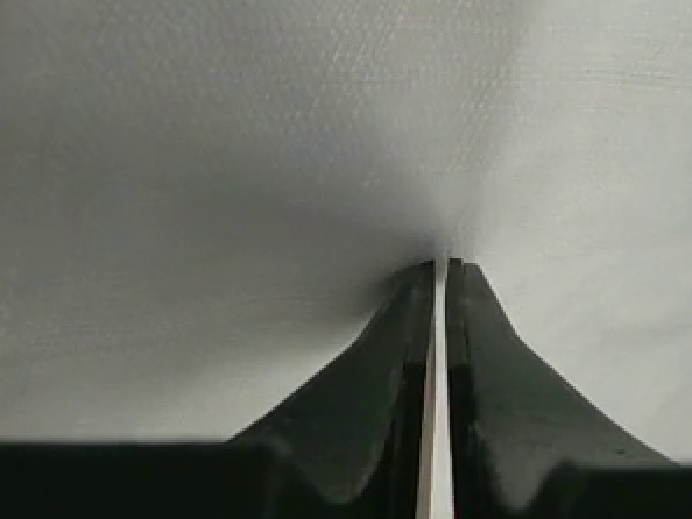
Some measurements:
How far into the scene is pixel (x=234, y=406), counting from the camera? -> Approx. 0.150 meters
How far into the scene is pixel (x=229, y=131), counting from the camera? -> Approx. 0.112 meters
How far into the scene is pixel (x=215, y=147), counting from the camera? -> Approx. 0.113 meters
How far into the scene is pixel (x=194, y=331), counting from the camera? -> Approx. 0.134 meters
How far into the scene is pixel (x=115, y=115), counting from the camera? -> Approx. 0.103 meters
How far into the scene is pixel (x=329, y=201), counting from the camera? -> Approx. 0.128 meters
